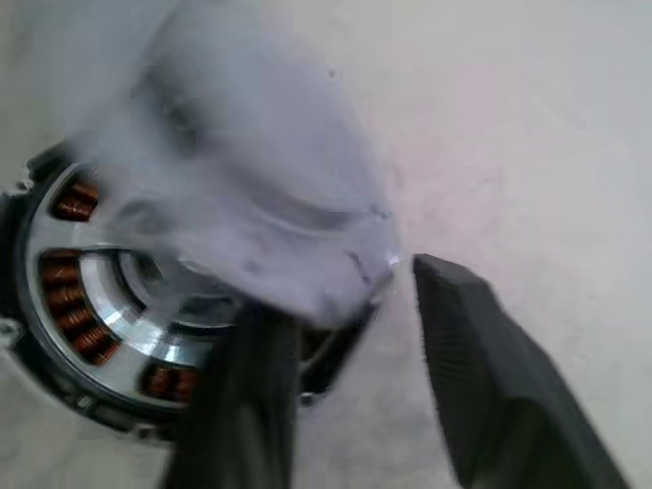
Query: What's the depth to point 133,437 in cm? Round it. Digits only.
Result: 10
Query: Estimate the camera's range to point 51,380. Report lengths in cm. Round it. Digits only.
Result: 10
Query: Depth of point 430,372 from the viewer in cm? Round it. Digits only.
Result: 8
Query: From the camera, how far is point 75,187 in cm? Round it. Digits only.
Result: 10
Query: Compute the depth of point 30,302 in camera coordinates. Report lengths in cm. Round it. Digits only.
Result: 10
Query: Camera-to-point 61,162 range in cm? Round it. Digits only.
Result: 11
Query: What depth does the camera see point 114,281 at in cm? Round it. Digits only.
Result: 10
